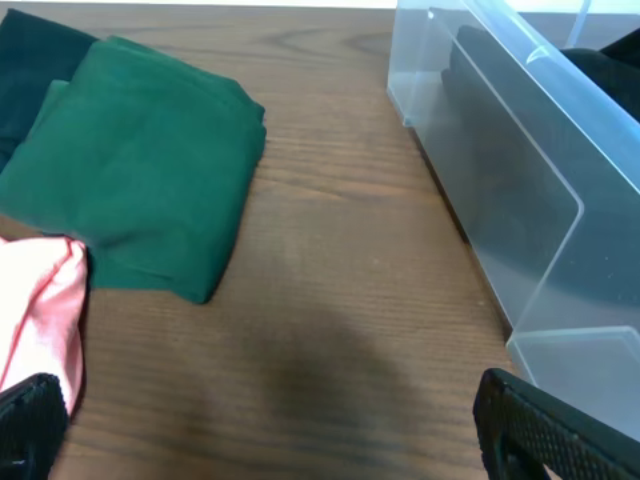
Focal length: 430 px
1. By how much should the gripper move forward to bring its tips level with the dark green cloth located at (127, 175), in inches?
6.2 inches from the fingertips.
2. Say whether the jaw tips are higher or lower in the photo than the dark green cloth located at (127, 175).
The jaw tips are lower in the photo.
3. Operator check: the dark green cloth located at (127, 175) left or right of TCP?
The dark green cloth located at (127, 175)? left.
